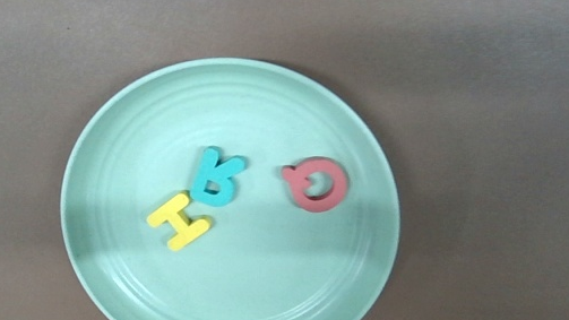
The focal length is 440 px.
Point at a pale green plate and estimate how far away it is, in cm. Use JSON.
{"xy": [281, 274], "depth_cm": 28.7}
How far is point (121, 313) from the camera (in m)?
0.292
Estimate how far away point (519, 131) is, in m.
0.247
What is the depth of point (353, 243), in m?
0.270
